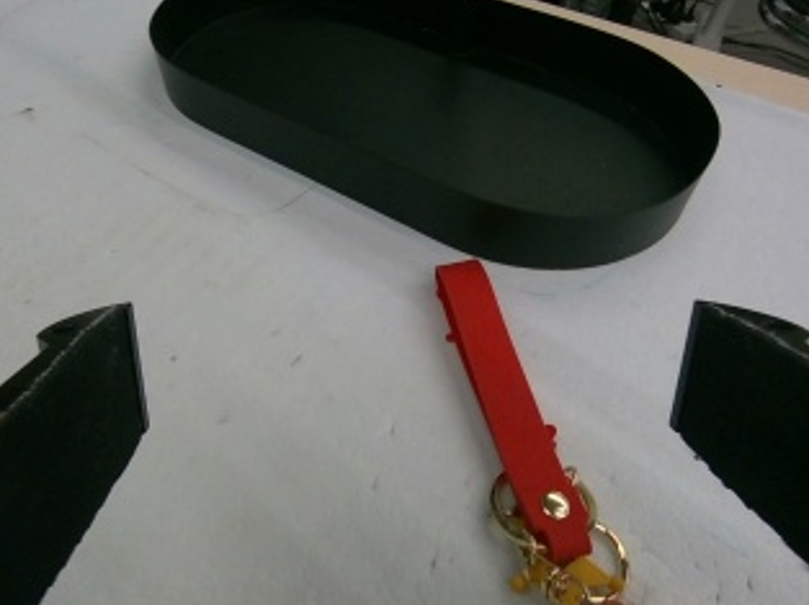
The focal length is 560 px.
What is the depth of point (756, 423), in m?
0.078
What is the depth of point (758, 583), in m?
0.153
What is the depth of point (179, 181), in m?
0.262
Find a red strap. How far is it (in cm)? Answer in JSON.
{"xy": [524, 436], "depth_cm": 16.9}
